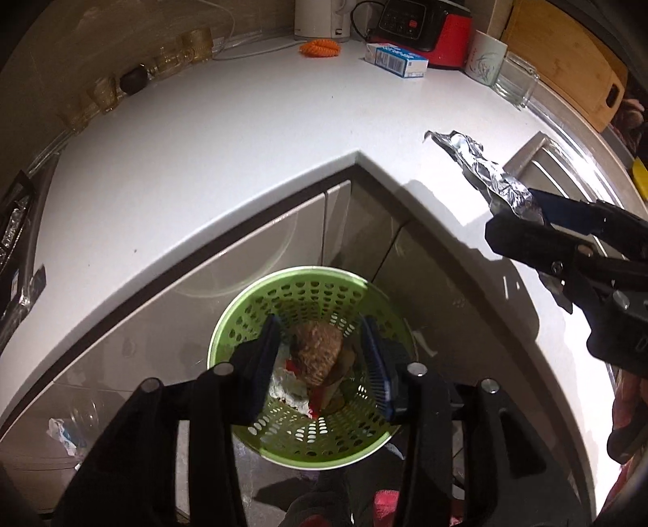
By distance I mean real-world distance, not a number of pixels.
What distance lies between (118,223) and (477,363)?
42.4 centimetres

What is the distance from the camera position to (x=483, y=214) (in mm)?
195

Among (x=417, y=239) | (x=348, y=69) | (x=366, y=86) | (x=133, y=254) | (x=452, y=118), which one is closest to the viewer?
(x=133, y=254)

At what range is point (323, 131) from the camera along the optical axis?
23.8 centimetres

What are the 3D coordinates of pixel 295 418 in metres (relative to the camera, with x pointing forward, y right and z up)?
(0.418, -0.048, -0.301)

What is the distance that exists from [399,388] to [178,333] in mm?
309

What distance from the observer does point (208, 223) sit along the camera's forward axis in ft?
0.602

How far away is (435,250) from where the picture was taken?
0.735ft

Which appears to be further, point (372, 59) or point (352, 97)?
point (372, 59)

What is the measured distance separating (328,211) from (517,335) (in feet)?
0.820

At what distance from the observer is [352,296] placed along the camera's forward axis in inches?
14.25

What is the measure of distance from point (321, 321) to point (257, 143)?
364 mm

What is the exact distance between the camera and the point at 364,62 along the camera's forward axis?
0.365 meters

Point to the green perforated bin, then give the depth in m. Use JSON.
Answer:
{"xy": [308, 442], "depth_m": 0.301}

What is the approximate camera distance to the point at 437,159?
225 mm

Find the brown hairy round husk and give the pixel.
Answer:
(318, 353)

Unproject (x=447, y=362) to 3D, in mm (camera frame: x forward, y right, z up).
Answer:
(300, 180, -138)

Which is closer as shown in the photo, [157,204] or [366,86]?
[157,204]

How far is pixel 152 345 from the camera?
265mm
